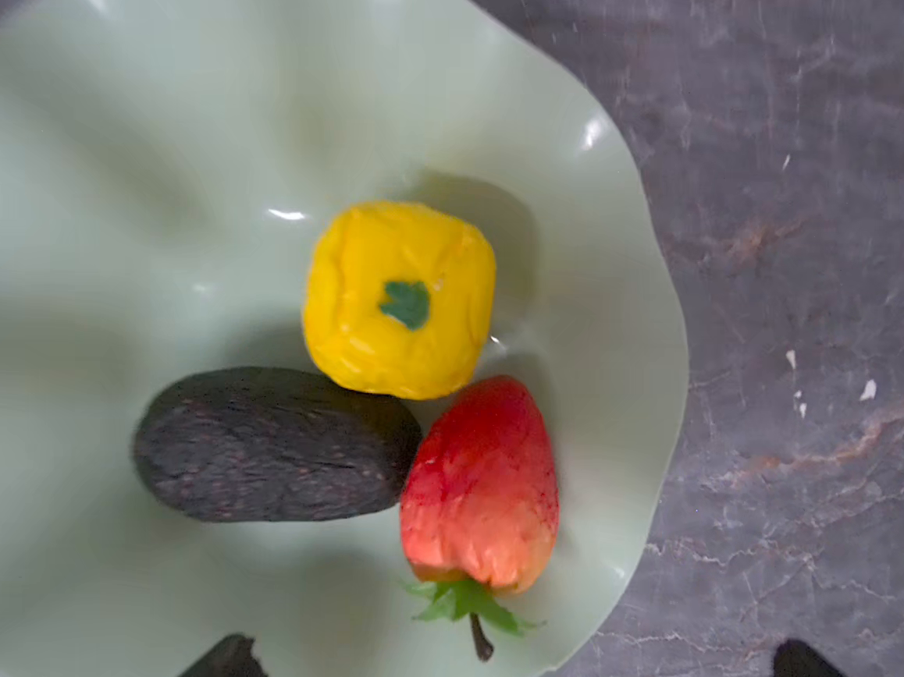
Q: Which way should the camera pan to bring the dark speckled avocado to the centre of the view, left or right?
A: left
Q: Is pulling the dark speckled avocado to the left in the photo a way to move it away from the strawberry at pixel (479, 507)?
A: yes
Q: If the screen darkens row by row starting at the top, which of the yellow fruit at pixel (406, 267) or the dark speckled avocado goes dark first?
A: the yellow fruit
